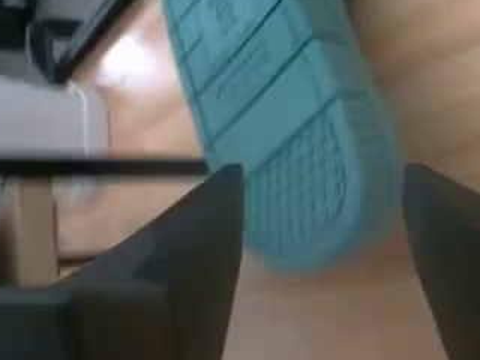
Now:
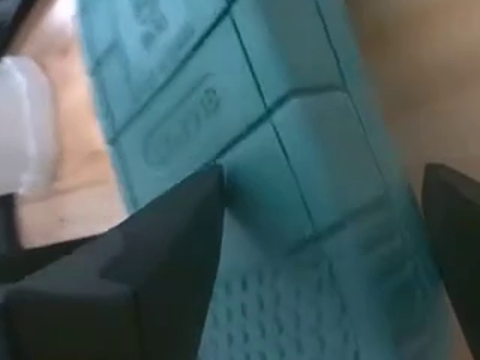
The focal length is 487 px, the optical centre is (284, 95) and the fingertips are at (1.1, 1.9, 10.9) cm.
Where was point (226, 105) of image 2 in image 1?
[272, 58]
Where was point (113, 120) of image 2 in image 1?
[195, 88]
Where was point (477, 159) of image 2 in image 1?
[435, 108]
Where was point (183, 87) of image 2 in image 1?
[246, 55]
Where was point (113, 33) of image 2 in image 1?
[199, 32]
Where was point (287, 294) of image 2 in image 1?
[310, 155]
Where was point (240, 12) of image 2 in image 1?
[286, 0]
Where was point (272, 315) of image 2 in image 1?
[296, 173]
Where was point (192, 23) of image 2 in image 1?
[255, 17]
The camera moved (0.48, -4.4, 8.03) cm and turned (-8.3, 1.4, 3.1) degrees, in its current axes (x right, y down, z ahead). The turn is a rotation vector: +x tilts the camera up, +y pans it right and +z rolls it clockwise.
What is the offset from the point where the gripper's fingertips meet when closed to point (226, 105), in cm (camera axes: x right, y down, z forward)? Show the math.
Same point in image 1: (272, 58)
Lens distortion: small
Without the rotation = (272, 58) rotated by (8.3, -1.4, -3.1) degrees = (256, -13)
Shift in y = -13 - 105 = -118 px
Pixels from centre = -13 - 95 = -108 px
Depth = (focal length * move down - pixels from centre * move ahead) / shift = (487 * (-4.4) - (-108) * 8.03) / (-118) = (-2142.8 - (-867.24)) / (-118) = -1275.56 / (-118) = 10.8 cm
Right of the camera = (x - centre x) * depth / focal length = (226 - 284) * 10.8 / 487 = -1.3 cm
Down from the camera = (y - centre y) * depth / focal length = (105 - 95) * 10.8 / 487 = 0.2 cm
Offset = (right, down, depth) - fingertips = (-1.3, 0.2, 10.8) - (1.1, 1.9, 10.9) = (-2.4, -1.7, -0.1) cm
Between the fingers? maybe
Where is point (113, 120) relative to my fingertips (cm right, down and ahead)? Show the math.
Same point in image 1: (195, 88)
Lens distortion: small
Without the rotation = (195, 88) rotated by (8.3, -1.4, -3.1) degrees = (179, 22)
Shift in y = 22 - 120 = -98 px
Pixels from centre = 22 - 95 = -73 px
Depth = (focal length * move down - pixels from centre * move ahead) / shift = (487 * (-4.4) - (-73) * 8.03) / (-98) = (-2142.8 - (-586.19)) / (-98) = -1556.61 / (-98) = 15.9 cm
Right of the camera = (x - centre x) * depth / focal length = (113 - 284) * 15.9 / 487 = -5.6 cm
Down from the camera = (y - centre y) * depth / focal length = (120 - 95) * 15.9 / 487 = 0.8 cm
Offset = (right, down, depth) - fingertips = (-5.6, 0.8, 15.9) - (1.1, 1.9, 10.9) = (-6.7, -1.1, 5.0) cm
Between the fingers? no
